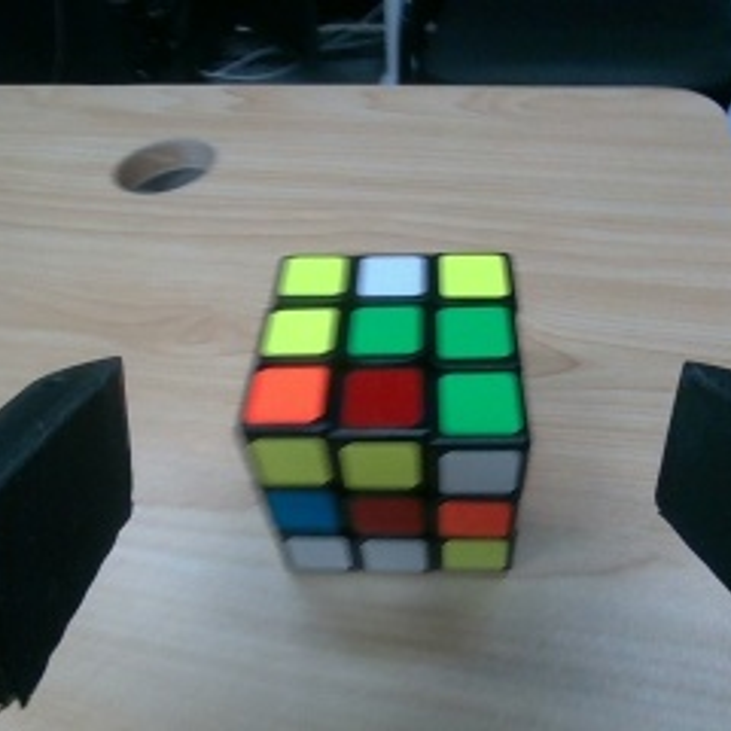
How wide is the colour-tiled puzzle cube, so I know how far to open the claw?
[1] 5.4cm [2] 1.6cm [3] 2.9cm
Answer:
1
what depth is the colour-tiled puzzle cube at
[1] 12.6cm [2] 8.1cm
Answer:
1
